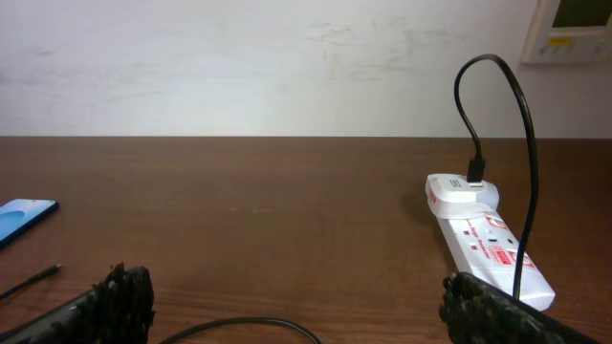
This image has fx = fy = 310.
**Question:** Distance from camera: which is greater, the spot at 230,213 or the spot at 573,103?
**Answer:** The spot at 573,103

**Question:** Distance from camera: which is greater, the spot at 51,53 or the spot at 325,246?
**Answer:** The spot at 51,53

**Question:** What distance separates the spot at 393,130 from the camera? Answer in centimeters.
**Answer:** Approximately 61.4 centimeters

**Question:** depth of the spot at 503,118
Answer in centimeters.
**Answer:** Approximately 58.7 centimeters

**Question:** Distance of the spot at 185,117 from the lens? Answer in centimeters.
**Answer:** Approximately 63.1 centimeters

